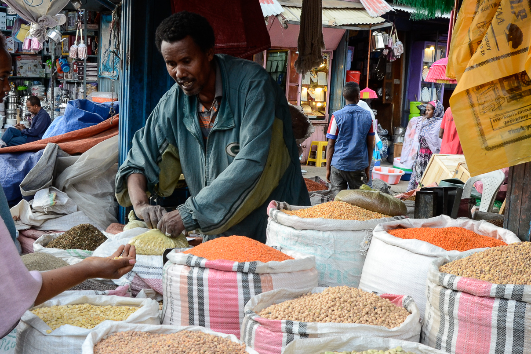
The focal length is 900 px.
Input: Which one's nearer, the white sack at (414, 256) or the market vendor at (212, 140)?
Output: the white sack
